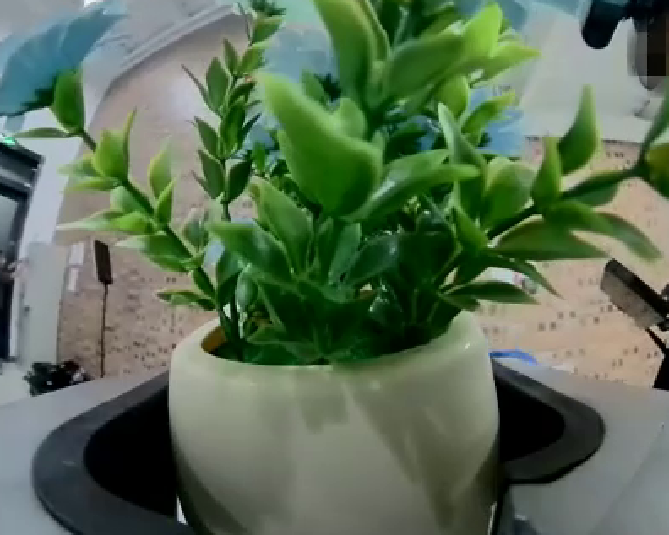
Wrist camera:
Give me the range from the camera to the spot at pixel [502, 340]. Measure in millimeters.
Somewhere near 1335 mm.
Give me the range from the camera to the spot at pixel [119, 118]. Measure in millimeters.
Somewhere near 2832 mm.
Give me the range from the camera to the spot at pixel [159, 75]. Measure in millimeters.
Somewhere near 2762 mm.
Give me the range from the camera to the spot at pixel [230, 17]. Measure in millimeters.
Somewhere near 2636 mm.
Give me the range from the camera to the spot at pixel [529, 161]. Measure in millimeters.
Somewhere near 1409 mm.
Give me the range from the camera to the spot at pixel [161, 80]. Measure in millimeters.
Somewhere near 2710 mm.
